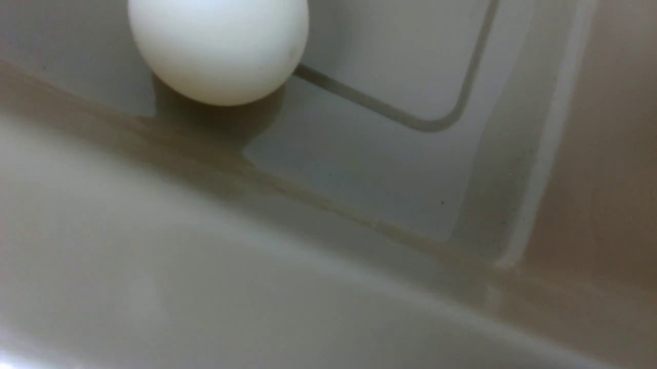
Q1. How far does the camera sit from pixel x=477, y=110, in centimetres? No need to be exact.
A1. Roughly 17 centimetres.

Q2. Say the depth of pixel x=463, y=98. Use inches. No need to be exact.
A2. Roughly 6 inches.

